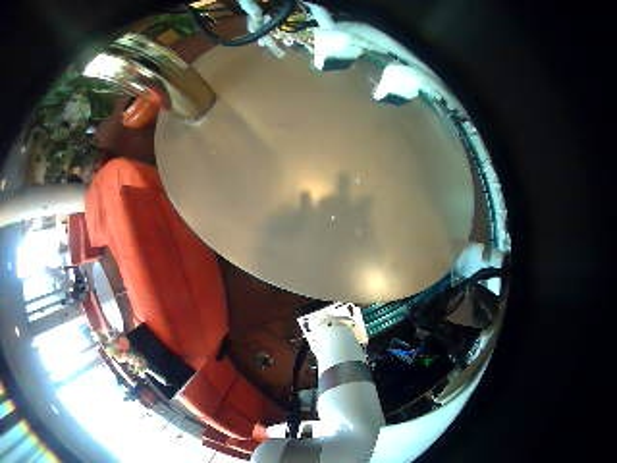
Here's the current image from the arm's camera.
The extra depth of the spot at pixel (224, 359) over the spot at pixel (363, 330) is 90 centimetres.
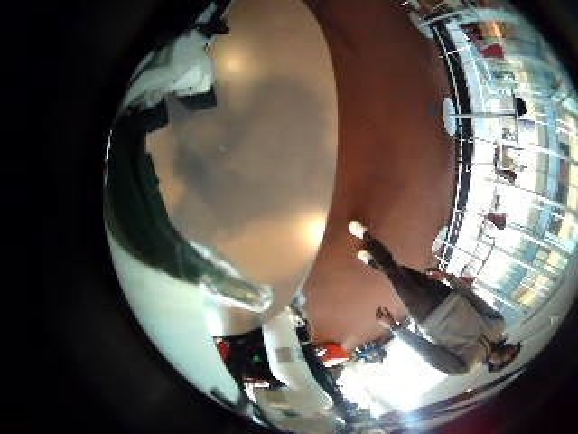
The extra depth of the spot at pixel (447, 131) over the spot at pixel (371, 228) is 51 centimetres.
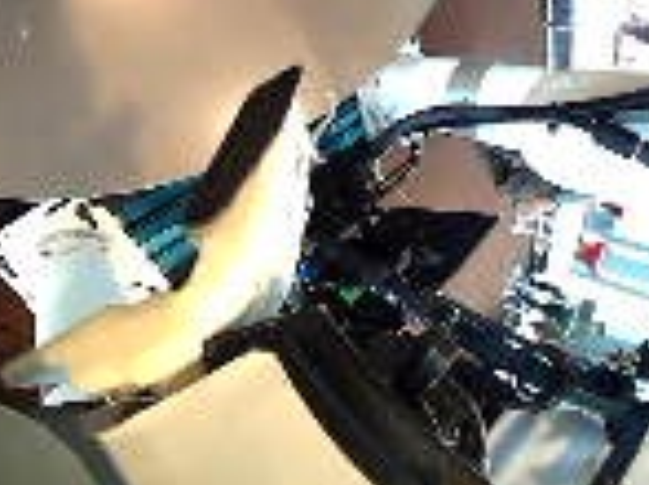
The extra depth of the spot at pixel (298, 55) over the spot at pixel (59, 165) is 6 centimetres.
